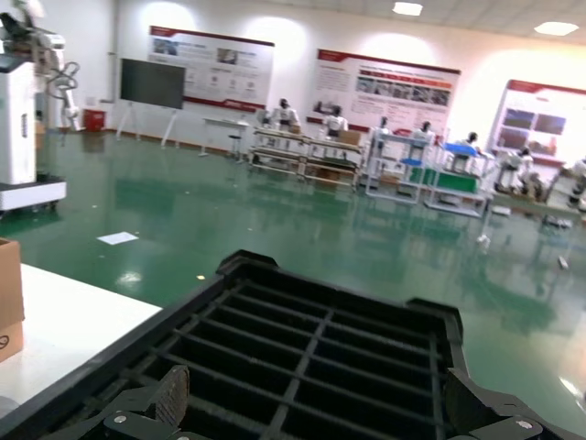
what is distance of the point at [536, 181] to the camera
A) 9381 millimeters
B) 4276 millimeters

B

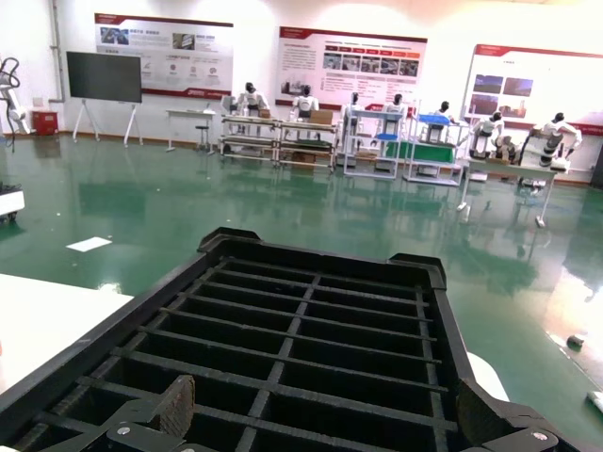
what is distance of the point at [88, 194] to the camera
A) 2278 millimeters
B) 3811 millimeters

B

